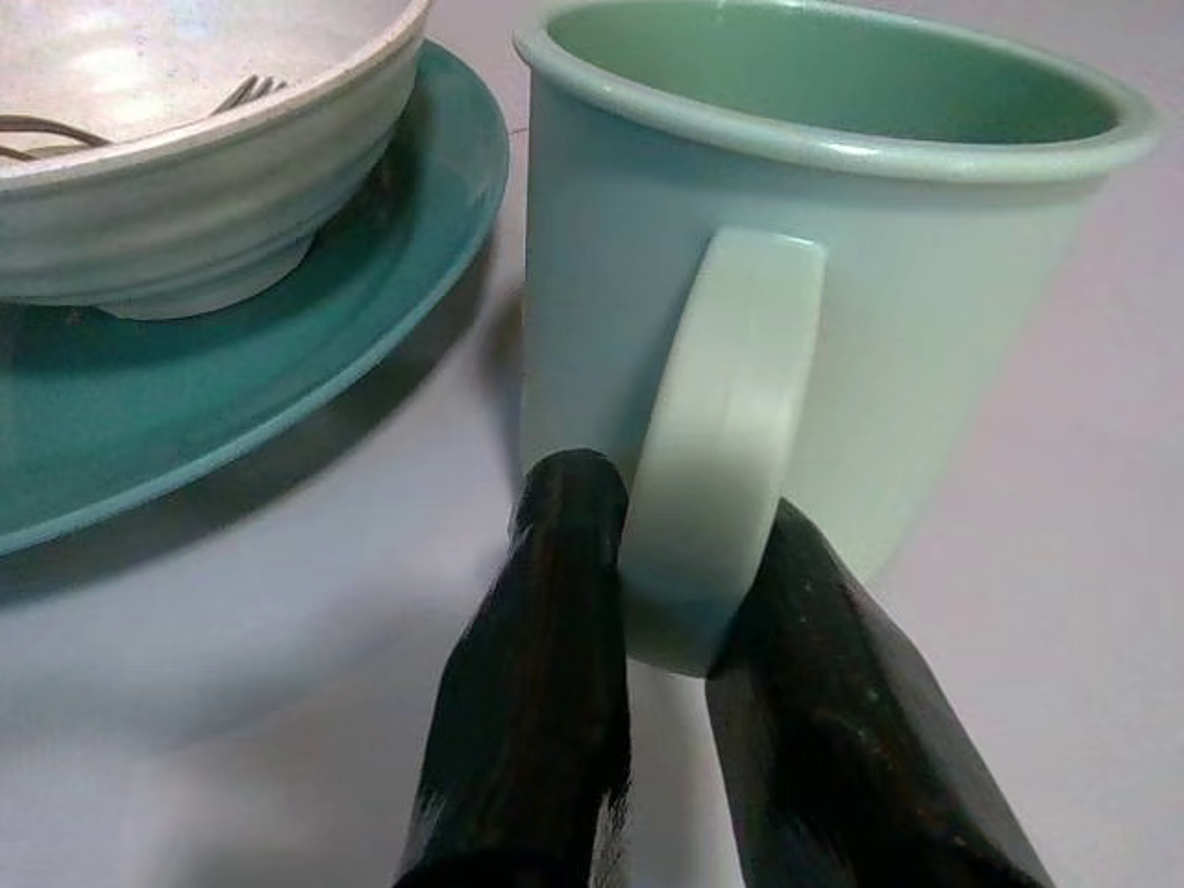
Relative to the green mug, is the camera's pointing error a leftward one?
a: no
b: yes
b
In an upside-down mirrored copy of this picture, flipped only top to bottom, which half holds the green mug: right or left?
a: right
b: left
a
